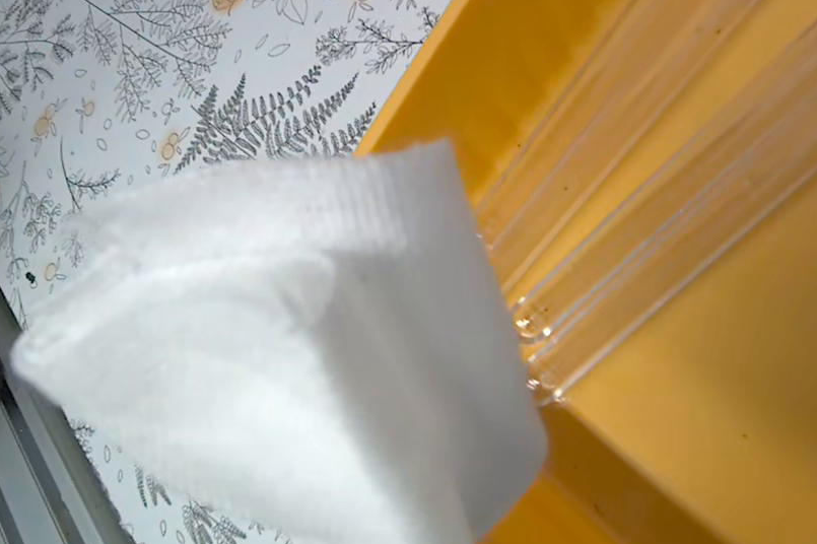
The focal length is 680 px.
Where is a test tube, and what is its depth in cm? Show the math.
Pixel: (678, 21)
Edges: (607, 33), (681, 89)
Apparent size = √((681 - 607)² + (89 - 33)²) = 93 px
Actual size ≈ 3.0 cm
Distance from the camera = focal length × actual size / apparent size = 680 × 3.0 / 93 = 21.9 cm
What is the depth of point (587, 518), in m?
0.200
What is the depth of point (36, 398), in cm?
34.8
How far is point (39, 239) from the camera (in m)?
0.384
